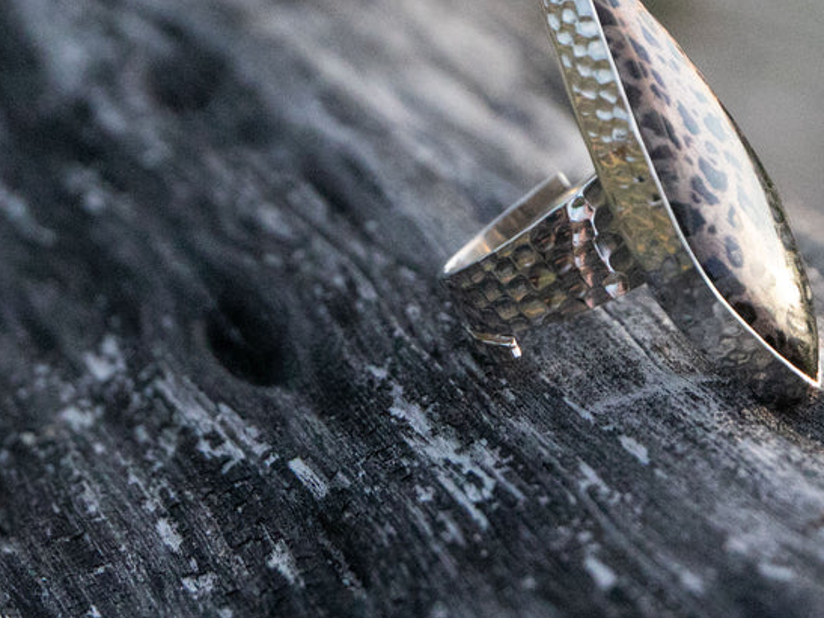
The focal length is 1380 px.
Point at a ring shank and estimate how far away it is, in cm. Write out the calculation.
Location: (541, 261)
Edges: (457, 308), (613, 225)
Span in the image = √((613 − 457)² + (308 − 225)²) = 177 px
Physical span ≈ 1.5 cm
Distance from the camera = focal length × physical span / span in the image = 1380 × 1.5 / 177 = 11.7 cm
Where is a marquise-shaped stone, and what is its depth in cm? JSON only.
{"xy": [707, 174], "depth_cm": 11.6}
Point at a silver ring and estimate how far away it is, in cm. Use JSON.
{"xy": [645, 199], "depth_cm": 11.2}
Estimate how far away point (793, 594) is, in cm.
9.4
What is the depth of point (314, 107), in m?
0.153
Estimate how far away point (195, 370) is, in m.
0.126
